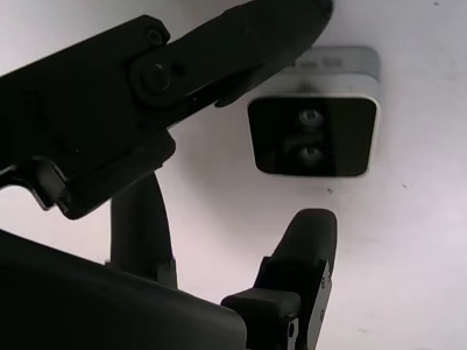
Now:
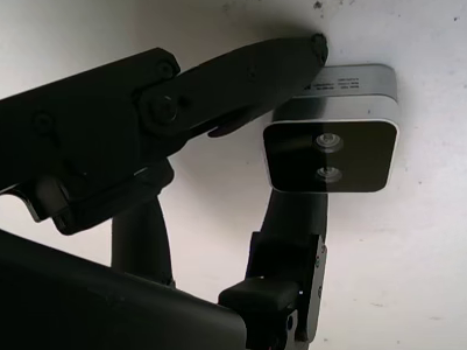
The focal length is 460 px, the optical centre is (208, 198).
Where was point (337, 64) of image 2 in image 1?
[322, 45]
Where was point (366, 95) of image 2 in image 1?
[348, 73]
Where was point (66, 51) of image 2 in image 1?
[66, 20]
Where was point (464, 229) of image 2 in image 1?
[449, 242]
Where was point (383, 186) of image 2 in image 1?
[364, 171]
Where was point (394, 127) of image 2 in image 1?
[374, 104]
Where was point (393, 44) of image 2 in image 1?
[376, 27]
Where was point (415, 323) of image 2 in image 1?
out of view
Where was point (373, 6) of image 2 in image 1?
out of view
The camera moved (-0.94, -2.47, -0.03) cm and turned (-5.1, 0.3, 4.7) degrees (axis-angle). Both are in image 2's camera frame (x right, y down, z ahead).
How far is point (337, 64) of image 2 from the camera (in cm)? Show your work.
Match in image 1: (322, 45)
Lens distortion: small
Without the rotation = (322, 45) rotated by (5.1, -0.3, -4.7) degrees = (308, -11)
Disparity in y = -11 − 64 = -75 px
Pixels from centre = -11 − 198 = -209 px
Depth = (focal length × move down − pixels from centre × move ahead) / disparity = (460 × (-2.47) − (-209) × (-0.03)) / (-75) = (-1136.2 − 6.27) / (-75) = -1142.47 / (-75) = 15.2 cm
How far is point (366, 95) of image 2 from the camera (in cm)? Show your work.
Match in image 1: (348, 73)
Lens distortion: small
Without the rotation = (348, 73) rotated by (5.1, -0.3, -4.7) degrees = (337, 17)
Disparity in y = 17 − 95 = -78 px
Pixels from centre = 17 − 198 = -181 px
Depth = (focal length × move down − pixels from centre × move ahead) / disparity = (460 × (-2.47) − (-181) × (-0.03)) / (-78) = (-1136.2 − 5.43) / (-78) = -1141.63 / (-78) = 14.6 cm
